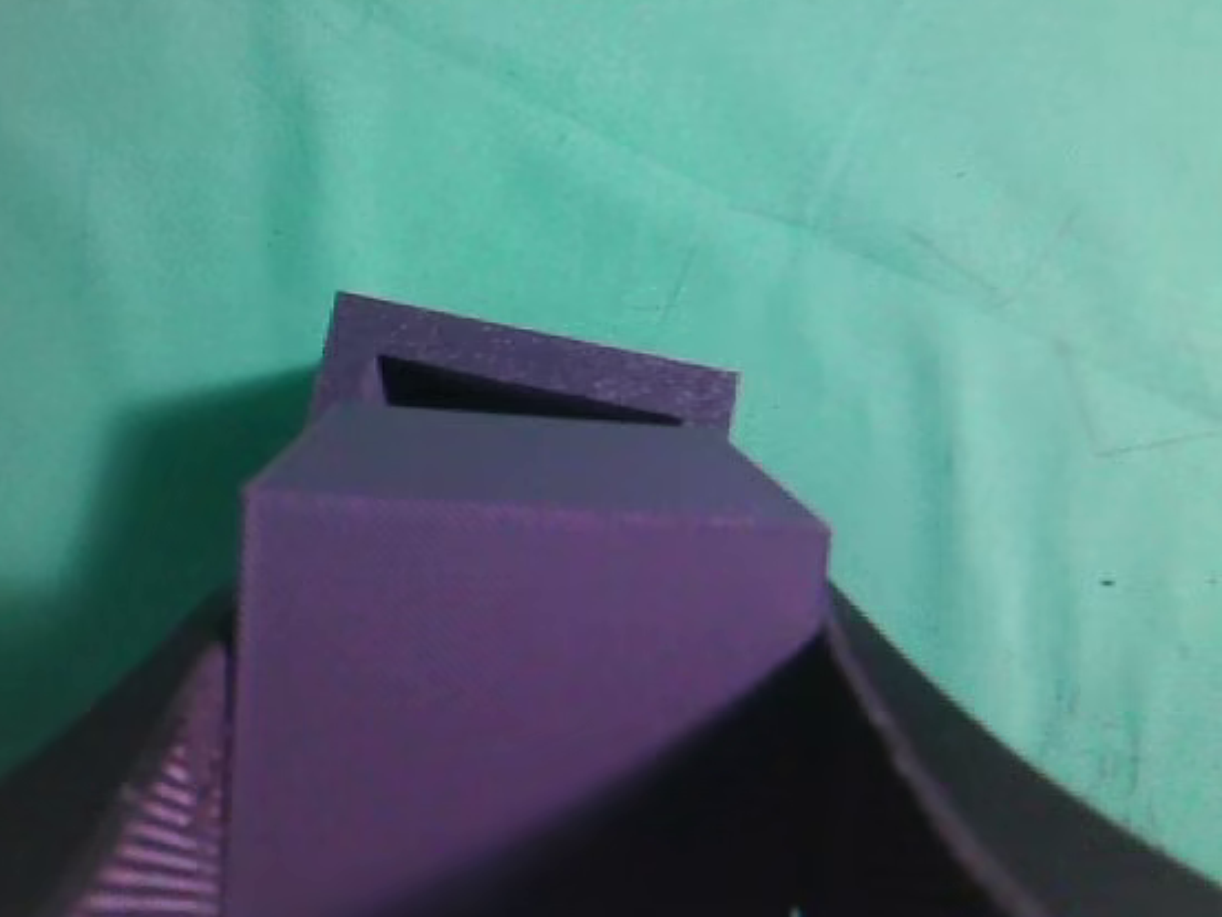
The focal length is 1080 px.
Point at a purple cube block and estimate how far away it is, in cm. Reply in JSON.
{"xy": [498, 608], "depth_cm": 9.8}
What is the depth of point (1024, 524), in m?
0.279
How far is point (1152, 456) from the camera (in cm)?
27.9
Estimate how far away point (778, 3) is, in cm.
30.7
